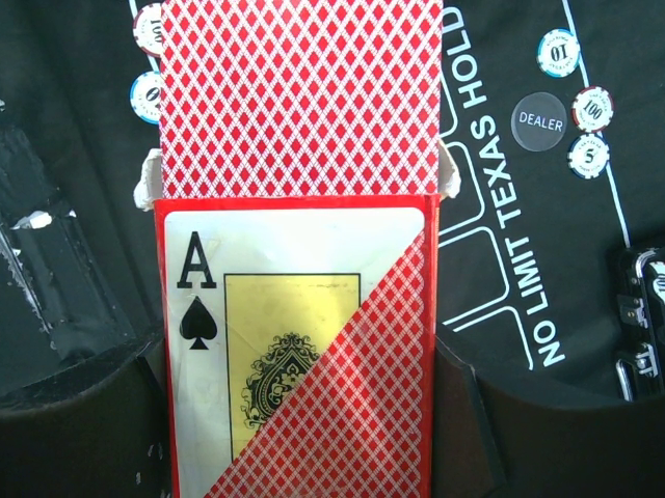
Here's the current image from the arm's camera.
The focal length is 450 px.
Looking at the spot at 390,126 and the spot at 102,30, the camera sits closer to the spot at 390,126.
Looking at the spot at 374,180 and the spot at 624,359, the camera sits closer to the spot at 374,180.
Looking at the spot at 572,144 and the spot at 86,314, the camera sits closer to the spot at 86,314.
